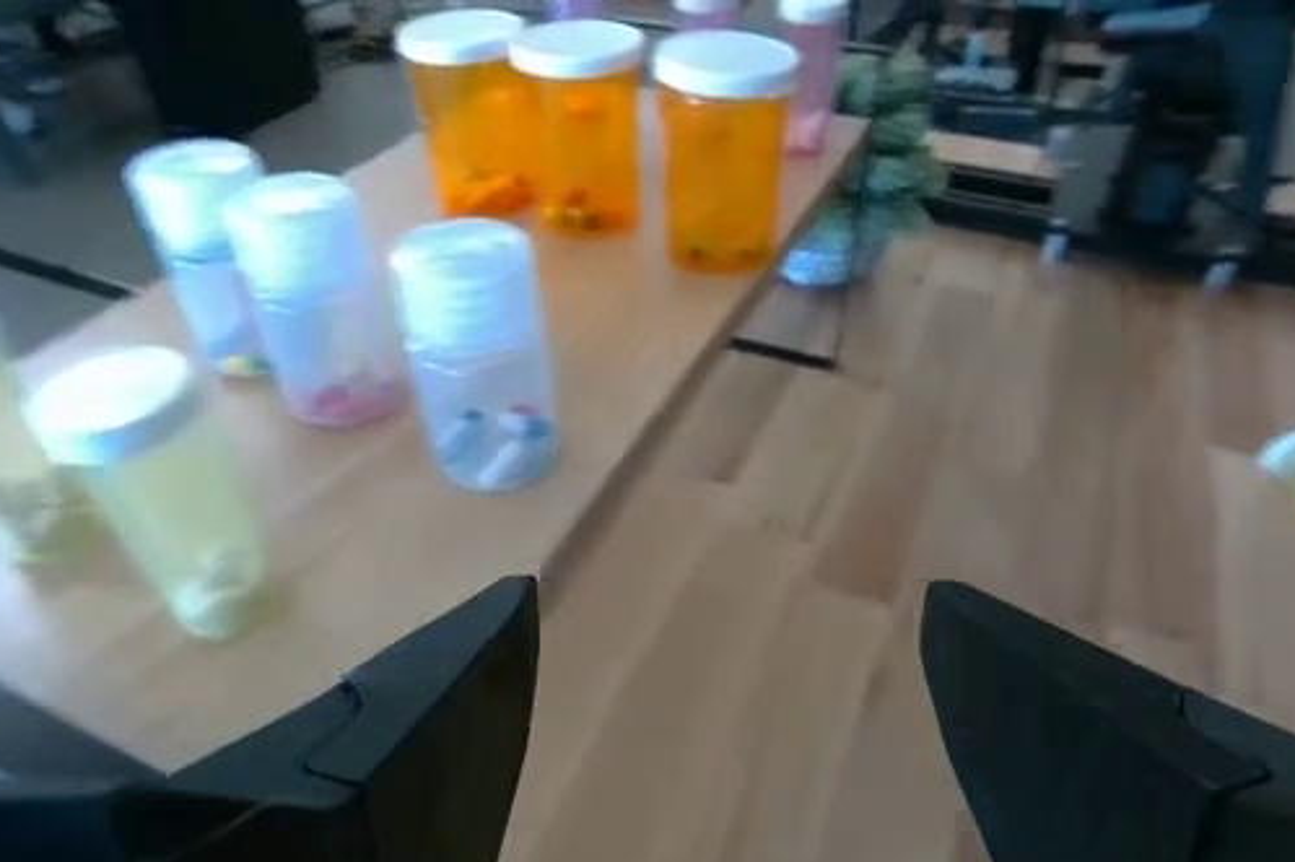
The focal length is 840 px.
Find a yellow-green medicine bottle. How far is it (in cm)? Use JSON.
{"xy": [120, 419], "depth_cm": 14.5}
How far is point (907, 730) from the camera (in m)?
0.327
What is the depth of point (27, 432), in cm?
19.1
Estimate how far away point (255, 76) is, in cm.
300.2
